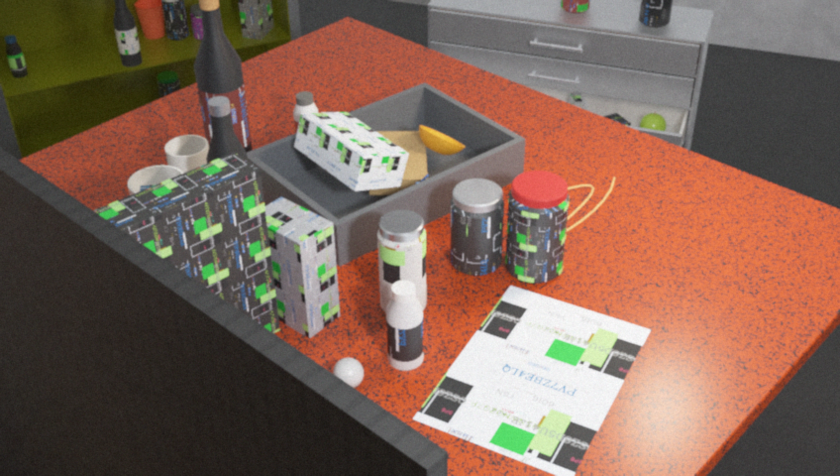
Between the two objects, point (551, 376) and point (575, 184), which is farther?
point (575, 184)

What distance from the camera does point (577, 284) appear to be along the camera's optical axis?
1.465 m

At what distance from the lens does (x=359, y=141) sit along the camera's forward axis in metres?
1.573

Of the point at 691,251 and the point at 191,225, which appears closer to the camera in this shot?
the point at 191,225

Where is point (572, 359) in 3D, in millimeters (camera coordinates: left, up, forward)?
(-202, -161, 1337)

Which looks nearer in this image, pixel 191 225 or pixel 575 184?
pixel 191 225

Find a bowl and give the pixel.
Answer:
(439,142)

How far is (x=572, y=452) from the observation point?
120.6 centimetres

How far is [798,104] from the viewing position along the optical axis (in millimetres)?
3376

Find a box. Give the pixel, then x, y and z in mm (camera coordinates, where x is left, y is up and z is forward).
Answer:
[302,267], at (152, -38, 1302)

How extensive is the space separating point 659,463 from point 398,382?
0.341 metres

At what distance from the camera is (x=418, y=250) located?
4.403ft

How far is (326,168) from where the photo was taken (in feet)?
5.211

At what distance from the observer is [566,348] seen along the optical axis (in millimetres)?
1354

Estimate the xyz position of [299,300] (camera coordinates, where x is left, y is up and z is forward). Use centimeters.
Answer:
(16.1, -8.4, 134.5)

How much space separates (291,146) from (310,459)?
0.977 meters

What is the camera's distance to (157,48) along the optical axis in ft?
10.209

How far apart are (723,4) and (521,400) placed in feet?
9.123

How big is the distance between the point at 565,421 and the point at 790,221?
1.918ft
